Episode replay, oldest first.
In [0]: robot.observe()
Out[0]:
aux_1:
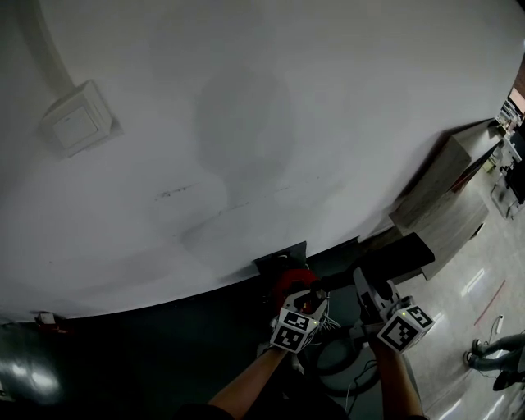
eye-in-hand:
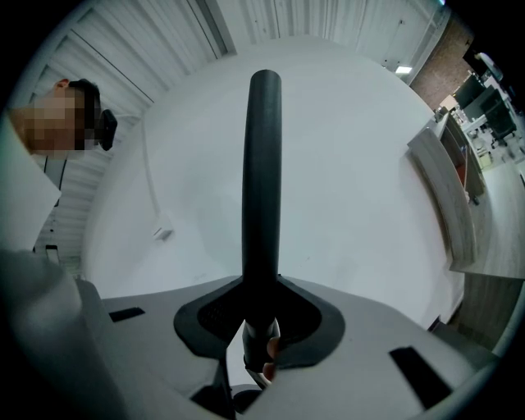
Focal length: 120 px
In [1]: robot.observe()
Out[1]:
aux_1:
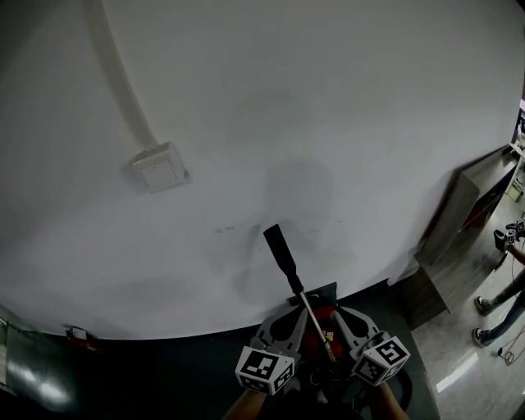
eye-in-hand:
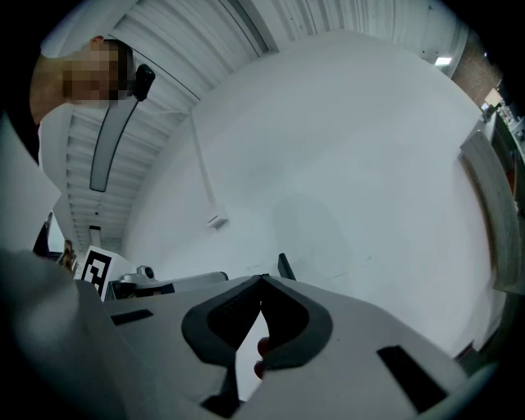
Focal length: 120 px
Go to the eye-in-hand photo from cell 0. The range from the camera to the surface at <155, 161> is 0.521 meters.
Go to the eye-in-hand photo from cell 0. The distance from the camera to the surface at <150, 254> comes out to 0.460 meters.
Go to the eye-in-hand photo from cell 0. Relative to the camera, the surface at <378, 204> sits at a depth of 0.340 meters.
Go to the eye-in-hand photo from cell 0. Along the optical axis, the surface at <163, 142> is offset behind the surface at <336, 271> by 0.189 meters.
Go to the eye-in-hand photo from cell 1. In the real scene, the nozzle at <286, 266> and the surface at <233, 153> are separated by 0.548 meters, point to point.
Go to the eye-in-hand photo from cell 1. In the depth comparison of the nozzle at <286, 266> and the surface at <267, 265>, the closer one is the nozzle at <286, 266>.
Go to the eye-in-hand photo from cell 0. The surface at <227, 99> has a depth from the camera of 0.493 meters.
